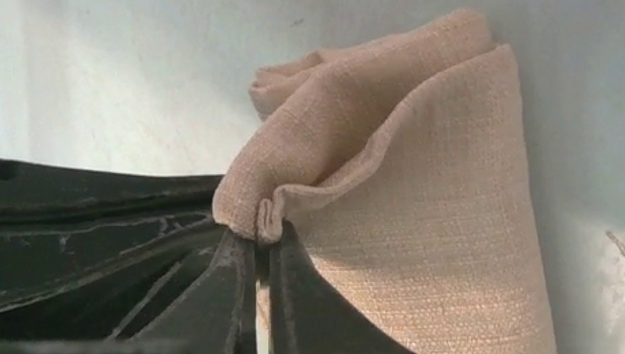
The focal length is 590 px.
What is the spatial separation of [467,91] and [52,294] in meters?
0.102

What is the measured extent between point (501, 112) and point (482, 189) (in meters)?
0.018

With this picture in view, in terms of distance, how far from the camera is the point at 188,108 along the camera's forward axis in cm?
25.5

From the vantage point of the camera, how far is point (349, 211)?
0.139 m

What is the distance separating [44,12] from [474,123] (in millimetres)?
303

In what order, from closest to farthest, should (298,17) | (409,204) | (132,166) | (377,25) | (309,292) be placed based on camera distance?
1. (309,292)
2. (409,204)
3. (377,25)
4. (298,17)
5. (132,166)

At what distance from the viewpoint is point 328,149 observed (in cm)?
14.0

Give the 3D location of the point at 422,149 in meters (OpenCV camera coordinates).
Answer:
(0.025, -0.007, 0.139)

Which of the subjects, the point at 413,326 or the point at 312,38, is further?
the point at 312,38

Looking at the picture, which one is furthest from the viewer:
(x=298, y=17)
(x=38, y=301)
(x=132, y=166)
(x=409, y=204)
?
(x=132, y=166)

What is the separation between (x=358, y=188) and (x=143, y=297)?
60 mm

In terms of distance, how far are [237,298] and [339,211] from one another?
0.166ft

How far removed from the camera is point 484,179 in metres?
0.139

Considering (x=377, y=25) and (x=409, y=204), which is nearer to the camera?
(x=409, y=204)

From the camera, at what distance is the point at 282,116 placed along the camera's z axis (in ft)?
0.450

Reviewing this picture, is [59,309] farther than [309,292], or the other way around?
[59,309]

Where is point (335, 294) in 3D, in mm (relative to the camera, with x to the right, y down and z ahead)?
(4, 19, 96)

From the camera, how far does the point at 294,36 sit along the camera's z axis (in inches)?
7.78

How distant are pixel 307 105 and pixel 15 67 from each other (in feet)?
1.132

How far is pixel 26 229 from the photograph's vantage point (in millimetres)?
127

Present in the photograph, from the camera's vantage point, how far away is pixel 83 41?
316 millimetres

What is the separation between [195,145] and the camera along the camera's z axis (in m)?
0.259

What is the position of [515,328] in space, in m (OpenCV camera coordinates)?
(0.048, 0.036, 0.142)
